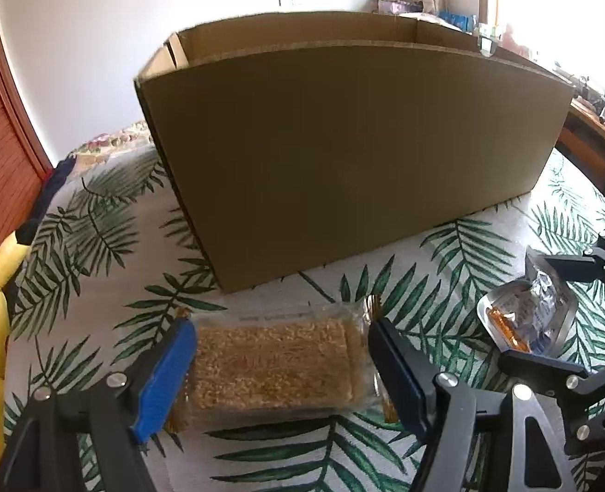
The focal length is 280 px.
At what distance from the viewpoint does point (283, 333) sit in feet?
0.406

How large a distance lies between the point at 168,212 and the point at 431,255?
0.645 ft

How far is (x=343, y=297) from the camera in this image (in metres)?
0.155

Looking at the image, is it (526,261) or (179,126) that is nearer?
(179,126)

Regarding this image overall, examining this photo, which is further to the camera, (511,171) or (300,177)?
(511,171)

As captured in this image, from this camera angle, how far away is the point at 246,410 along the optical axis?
10.2 centimetres

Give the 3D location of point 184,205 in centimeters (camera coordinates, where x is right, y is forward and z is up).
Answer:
(-4.5, 10.2, 1.6)

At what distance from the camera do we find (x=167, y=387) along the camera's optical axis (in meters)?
0.075

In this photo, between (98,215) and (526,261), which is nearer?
(526,261)

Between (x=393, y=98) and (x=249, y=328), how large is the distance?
0.116 meters

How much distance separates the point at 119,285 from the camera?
162 millimetres

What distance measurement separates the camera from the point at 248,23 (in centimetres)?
22.4

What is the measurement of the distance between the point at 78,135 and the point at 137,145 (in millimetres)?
1212

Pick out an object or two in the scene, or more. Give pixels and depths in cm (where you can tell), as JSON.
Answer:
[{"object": "large open cardboard box", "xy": [346, 149], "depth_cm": 10.7}, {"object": "clear-wrapped golden grain bar", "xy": [274, 368]}, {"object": "pouch", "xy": [526, 310]}]

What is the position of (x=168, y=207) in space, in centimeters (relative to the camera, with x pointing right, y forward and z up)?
(-10.8, 21.0, 3.1)

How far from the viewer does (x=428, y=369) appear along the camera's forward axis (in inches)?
3.00

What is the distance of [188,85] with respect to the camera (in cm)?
6.9

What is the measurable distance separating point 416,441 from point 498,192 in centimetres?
18.9
